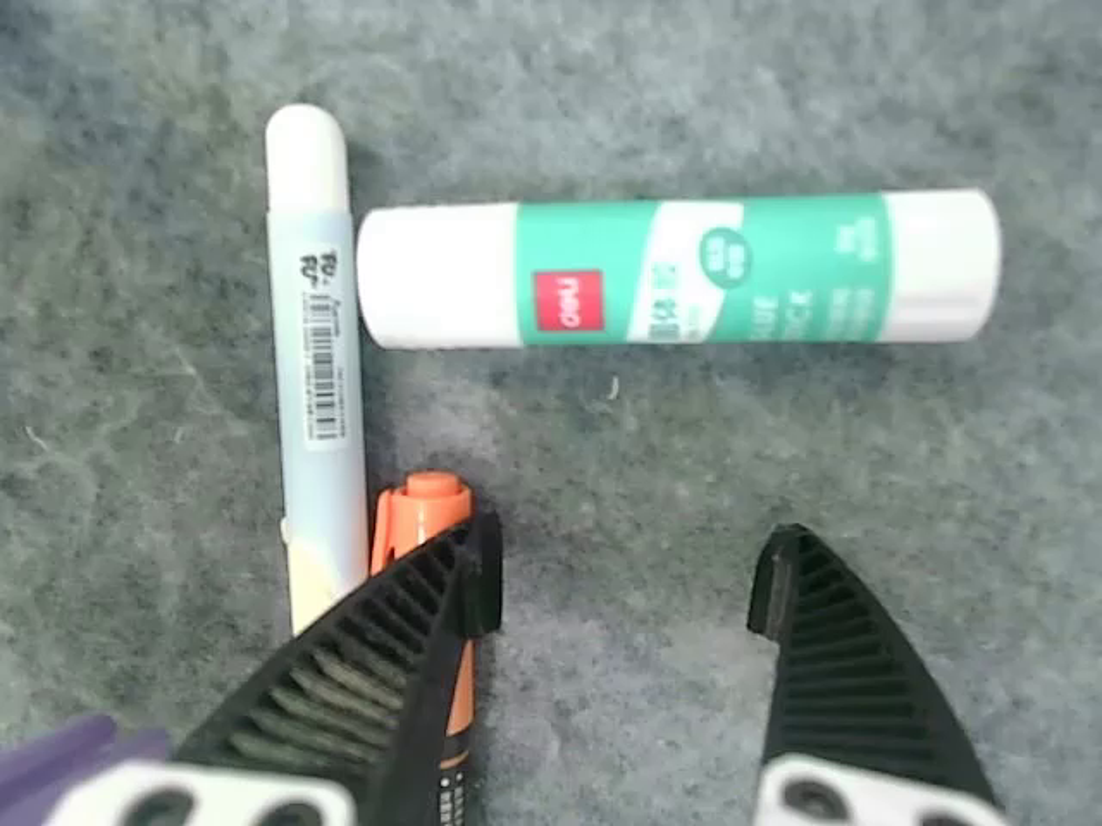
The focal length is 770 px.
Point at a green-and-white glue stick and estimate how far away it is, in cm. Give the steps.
Location: (889, 265)
Edges: (360, 283), (999, 264)
Size in pixels = sqrt((999 - 360)**2 + (283 - 264)**2) = 639 px
True size ~ 8.2 cm
Depth = focal length * true size / size in pixels = 770 * 8.2 / 639 = 9.9 cm
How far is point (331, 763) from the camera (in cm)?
7.9
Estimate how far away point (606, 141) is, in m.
0.117
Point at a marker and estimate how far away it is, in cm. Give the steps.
Location: (312, 262)
Edges: (277, 369), (358, 366)
Size in pixels = sqrt((358 - 277)**2 + (369 - 366)**2) = 81 px
True size ~ 1.2 cm
Depth = focal length * true size / size in pixels = 770 * 1.2 / 81 = 11.4 cm
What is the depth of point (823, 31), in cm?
11.2
